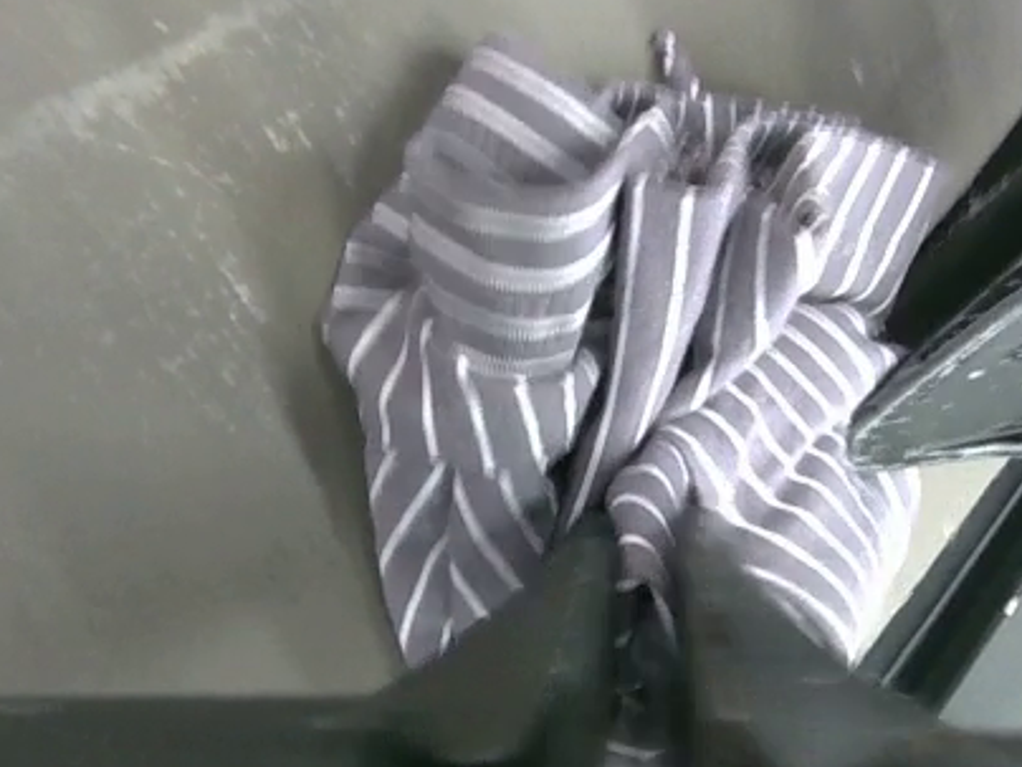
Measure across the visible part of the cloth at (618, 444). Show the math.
True size: about 9.7 cm
Opposite edges: (324, 315), (889, 563)
Size in pixels = sqrt((889 - 324)^2 + (563 - 315)^2) = 617 px
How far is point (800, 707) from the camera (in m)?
0.077
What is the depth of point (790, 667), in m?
0.087
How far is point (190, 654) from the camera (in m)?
0.130
